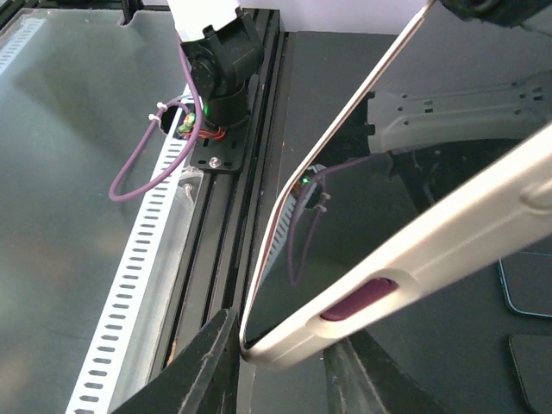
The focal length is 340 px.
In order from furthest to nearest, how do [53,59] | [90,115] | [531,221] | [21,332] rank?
[53,59], [90,115], [21,332], [531,221]

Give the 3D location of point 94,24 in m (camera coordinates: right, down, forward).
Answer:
(-0.354, -0.364, 0.662)

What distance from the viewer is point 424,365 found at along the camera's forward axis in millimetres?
326

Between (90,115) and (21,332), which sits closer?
(21,332)

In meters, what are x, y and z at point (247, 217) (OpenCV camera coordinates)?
(-0.032, 0.012, 0.424)

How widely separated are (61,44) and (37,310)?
1.693 ft

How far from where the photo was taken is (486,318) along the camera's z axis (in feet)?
1.14

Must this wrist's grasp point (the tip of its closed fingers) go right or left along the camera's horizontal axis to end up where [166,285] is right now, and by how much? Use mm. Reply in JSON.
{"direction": "left", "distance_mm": 122}

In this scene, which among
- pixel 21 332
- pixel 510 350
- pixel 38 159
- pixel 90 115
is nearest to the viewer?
pixel 510 350

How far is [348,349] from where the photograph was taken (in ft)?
0.23

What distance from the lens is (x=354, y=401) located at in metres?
0.07

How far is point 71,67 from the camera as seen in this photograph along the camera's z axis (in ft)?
1.94

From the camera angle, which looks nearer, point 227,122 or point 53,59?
point 227,122

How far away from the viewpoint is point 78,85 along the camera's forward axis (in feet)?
1.85

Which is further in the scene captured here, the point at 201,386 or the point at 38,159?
the point at 38,159

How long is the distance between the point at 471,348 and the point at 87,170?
1.683 ft

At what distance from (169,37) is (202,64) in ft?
1.03

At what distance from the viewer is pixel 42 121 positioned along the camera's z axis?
52.3 cm

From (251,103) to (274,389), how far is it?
392mm

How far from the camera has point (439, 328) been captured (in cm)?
34.3

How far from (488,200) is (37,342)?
1.428 feet

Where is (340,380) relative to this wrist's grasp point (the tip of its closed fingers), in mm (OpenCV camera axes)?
(13, 7, -16)

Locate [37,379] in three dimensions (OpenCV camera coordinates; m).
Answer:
(-0.234, 0.170, 0.332)

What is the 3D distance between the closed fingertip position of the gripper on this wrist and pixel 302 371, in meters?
0.27

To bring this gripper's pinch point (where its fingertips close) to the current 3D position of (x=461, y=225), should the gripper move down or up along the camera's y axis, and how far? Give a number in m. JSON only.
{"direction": "up", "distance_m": 0.031}

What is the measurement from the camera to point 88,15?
26.71 inches

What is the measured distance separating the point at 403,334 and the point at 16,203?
0.50m
